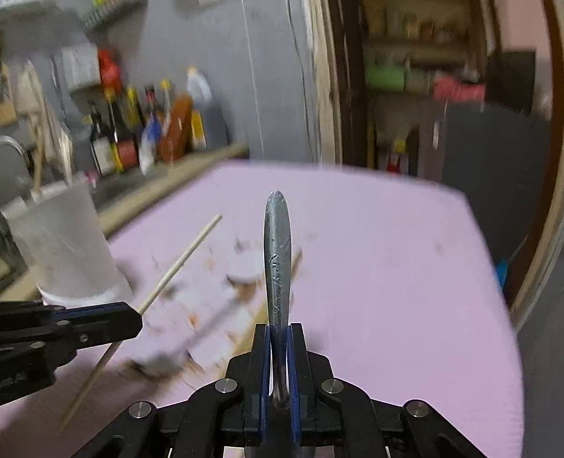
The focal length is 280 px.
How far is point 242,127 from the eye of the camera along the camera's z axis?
758 millimetres

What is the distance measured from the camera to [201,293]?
0.759 ft

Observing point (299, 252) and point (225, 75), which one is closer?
point (299, 252)

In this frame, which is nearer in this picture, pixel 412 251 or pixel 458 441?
pixel 458 441

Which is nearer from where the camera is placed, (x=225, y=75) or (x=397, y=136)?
(x=225, y=75)

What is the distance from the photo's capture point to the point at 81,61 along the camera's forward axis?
0.603 meters

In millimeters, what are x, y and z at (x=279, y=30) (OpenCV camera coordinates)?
(-1, -515, 578)

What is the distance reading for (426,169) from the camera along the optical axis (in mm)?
1163

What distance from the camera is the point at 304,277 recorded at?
24.1cm

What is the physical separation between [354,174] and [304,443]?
1.396ft

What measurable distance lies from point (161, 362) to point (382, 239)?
239mm

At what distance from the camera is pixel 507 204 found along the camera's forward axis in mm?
847

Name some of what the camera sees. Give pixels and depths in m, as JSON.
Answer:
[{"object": "wooden doorframe", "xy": [331, 73], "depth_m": 0.622}, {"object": "counter", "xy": [186, 158], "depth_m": 0.725}, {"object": "tabletop", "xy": [390, 275], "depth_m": 0.230}, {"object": "grey wall", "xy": [258, 73], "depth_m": 0.658}]

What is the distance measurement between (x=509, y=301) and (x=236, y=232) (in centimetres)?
101.6

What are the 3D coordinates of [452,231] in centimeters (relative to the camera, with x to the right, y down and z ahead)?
(20.0, -0.2, 28.0)

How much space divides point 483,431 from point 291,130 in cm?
73.4

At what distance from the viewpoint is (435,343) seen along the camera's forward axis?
16.0 centimetres

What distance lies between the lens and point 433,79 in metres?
1.379
